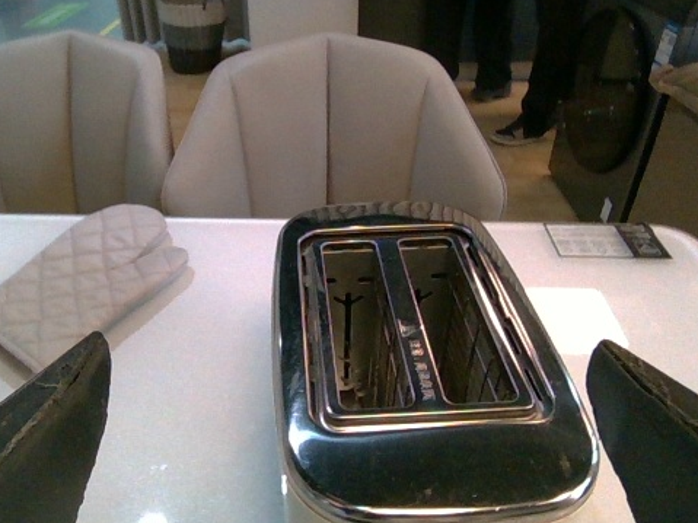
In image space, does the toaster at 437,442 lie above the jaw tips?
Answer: No.
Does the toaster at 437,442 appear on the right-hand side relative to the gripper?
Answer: yes
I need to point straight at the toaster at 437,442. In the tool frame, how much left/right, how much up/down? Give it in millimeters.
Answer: You'd move 55 millimeters to the right and 151 millimeters down.
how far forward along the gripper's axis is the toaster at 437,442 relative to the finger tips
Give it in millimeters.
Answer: 106 millimeters more.
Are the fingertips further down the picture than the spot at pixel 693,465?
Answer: No.
